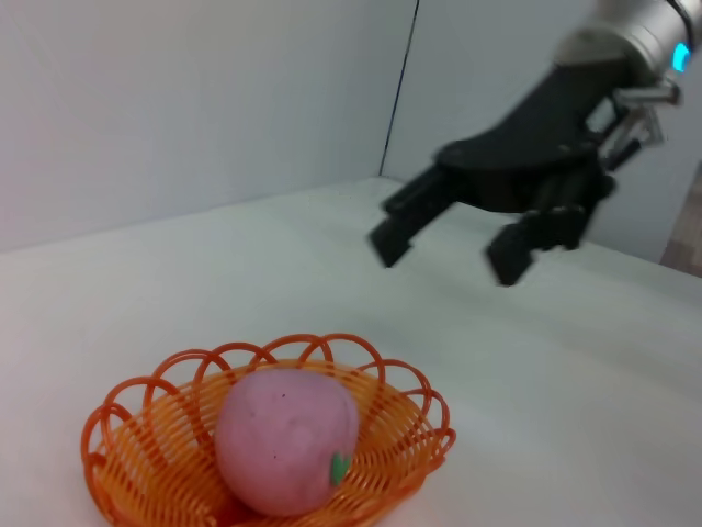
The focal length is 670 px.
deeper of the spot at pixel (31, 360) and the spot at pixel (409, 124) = The spot at pixel (409, 124)
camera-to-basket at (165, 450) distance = 27 centimetres
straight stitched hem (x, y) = Not in this picture
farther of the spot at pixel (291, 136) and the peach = The spot at pixel (291, 136)
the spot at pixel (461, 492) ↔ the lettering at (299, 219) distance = Not in this picture
